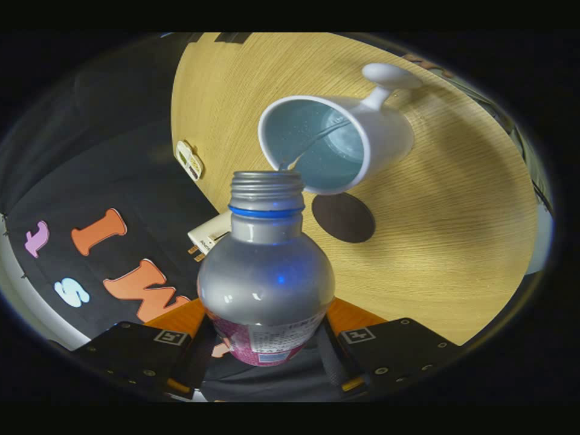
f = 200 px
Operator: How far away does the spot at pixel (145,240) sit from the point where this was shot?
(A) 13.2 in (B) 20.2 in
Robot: (B)
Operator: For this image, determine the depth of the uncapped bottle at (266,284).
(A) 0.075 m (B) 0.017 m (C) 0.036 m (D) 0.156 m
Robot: (A)
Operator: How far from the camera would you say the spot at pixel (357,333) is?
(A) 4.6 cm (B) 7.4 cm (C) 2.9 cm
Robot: (B)
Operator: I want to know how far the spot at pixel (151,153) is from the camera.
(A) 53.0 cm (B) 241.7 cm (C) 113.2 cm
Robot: (A)
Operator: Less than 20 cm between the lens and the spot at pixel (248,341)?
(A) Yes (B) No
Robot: (A)
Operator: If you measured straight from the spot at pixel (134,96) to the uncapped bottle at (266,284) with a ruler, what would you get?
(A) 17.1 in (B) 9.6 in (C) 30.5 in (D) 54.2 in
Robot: (C)
